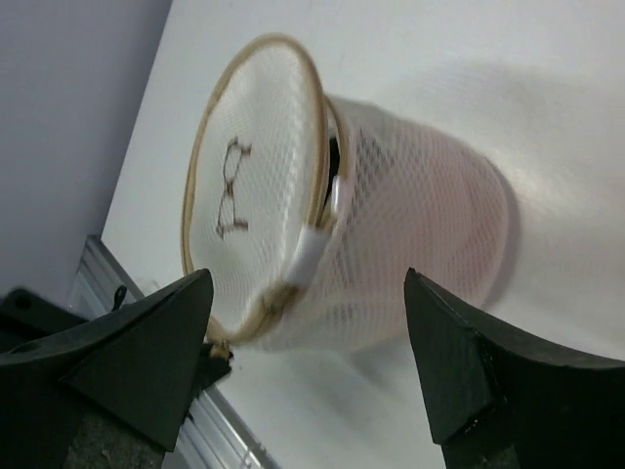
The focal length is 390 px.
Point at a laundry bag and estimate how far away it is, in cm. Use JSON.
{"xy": [319, 194], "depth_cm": 15.4}
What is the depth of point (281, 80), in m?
0.172
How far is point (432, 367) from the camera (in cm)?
11.2
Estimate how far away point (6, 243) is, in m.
0.597
